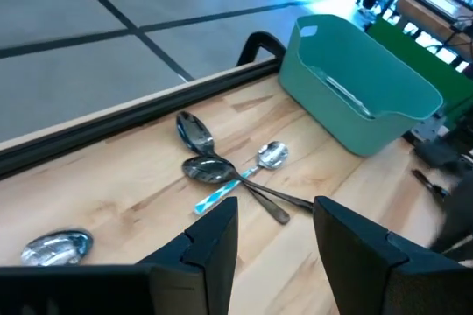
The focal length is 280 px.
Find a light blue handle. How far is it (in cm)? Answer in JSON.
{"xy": [250, 171], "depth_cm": 39.4}
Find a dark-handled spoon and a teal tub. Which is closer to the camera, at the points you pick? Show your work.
Dark-handled spoon: at (211, 170), depth ≈ 36.3 cm
Teal tub: at (357, 88), depth ≈ 60.7 cm
Compare the depths: 36.3 < 60.7
Answer: dark-handled spoon
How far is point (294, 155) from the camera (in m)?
0.45
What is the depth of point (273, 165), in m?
0.41
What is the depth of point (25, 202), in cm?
27.4
